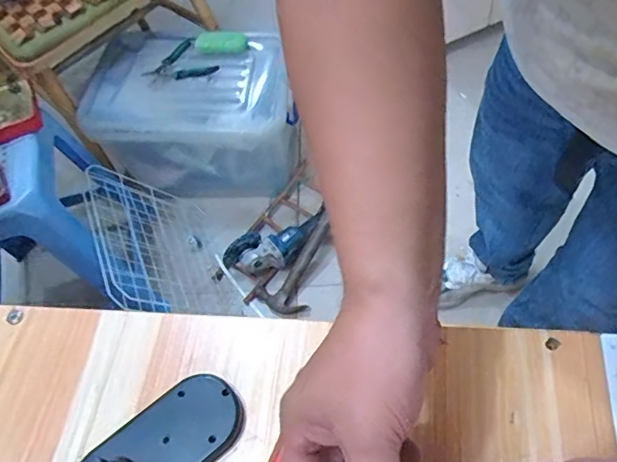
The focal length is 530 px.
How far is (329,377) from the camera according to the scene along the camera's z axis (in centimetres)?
27.4

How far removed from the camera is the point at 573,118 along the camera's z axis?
1.262 ft

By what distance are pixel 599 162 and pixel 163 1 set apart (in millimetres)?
1450

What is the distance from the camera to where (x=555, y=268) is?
0.797m

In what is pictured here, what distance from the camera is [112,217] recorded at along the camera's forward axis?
1182 mm

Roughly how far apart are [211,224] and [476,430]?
113.4 cm

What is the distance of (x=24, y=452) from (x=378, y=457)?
29.9cm

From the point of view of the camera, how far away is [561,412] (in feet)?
1.188

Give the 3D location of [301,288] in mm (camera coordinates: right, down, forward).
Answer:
(-13, 137, 1257)

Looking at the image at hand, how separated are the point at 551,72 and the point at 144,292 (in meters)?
0.894

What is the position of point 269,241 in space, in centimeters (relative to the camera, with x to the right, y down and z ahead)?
(-8.9, 2.7, 126.2)

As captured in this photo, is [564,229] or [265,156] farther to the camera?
[265,156]

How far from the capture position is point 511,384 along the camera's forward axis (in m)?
0.379

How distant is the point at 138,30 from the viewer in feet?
5.181

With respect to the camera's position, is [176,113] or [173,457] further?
[176,113]

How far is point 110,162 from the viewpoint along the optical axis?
1.327 m

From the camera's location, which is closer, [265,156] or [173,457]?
[173,457]

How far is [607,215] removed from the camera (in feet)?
2.022

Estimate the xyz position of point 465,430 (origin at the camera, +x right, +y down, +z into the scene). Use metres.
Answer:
(0.114, 0.145, 0.368)

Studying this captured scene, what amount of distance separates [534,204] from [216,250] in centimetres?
83.3

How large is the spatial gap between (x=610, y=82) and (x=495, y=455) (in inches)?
10.24

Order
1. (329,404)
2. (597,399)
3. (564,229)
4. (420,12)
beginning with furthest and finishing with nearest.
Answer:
(564,229) → (597,399) → (420,12) → (329,404)

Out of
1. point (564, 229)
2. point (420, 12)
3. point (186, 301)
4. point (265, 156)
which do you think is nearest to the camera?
point (420, 12)
